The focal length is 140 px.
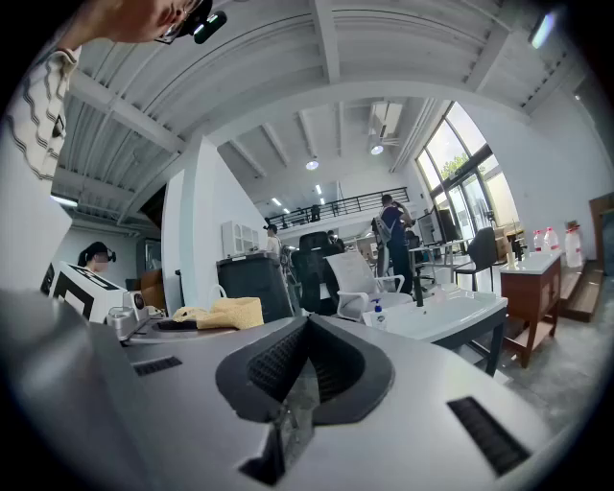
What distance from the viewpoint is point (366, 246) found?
614.0 cm

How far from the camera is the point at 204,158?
3.753 ft

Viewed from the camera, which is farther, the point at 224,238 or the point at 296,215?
the point at 296,215

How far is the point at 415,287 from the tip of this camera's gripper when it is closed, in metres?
0.899

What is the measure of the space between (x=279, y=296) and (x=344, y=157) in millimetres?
6800

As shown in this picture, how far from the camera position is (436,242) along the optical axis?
1476mm

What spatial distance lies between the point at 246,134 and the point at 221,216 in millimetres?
3984

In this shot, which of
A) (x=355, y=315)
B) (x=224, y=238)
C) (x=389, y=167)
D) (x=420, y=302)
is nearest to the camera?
(x=420, y=302)

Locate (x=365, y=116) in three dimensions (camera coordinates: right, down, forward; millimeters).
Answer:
(2051, -4595, 3998)

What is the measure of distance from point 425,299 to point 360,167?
264.19 inches

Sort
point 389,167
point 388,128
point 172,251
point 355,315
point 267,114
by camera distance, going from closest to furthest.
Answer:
point 355,315 < point 267,114 < point 172,251 < point 388,128 < point 389,167

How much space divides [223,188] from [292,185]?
3921 millimetres

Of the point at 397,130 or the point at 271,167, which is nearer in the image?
the point at 397,130

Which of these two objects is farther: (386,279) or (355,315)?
(386,279)

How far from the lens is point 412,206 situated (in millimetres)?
5332

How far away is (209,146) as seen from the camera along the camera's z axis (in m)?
1.204

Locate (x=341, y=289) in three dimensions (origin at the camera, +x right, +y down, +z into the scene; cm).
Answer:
(26.9, 36.1, 112.9)

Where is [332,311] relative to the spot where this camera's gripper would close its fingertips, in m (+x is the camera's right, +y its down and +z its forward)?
(0.253, 0.614, 1.259)

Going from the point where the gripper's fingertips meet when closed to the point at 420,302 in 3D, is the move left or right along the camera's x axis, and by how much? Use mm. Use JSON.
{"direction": "right", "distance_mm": 668}

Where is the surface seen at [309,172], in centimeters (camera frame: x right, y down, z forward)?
(7.3, -326.3, 613.6)

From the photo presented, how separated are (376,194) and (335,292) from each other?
19.395 feet

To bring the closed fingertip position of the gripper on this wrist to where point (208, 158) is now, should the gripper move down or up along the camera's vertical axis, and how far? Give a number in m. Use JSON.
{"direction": "up", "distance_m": 0.937}

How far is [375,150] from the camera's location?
188.40 inches

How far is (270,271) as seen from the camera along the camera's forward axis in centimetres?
127.5

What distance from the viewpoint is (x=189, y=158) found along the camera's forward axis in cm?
110.5

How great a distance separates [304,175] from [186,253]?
614.6 cm

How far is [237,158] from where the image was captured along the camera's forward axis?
17.144 feet
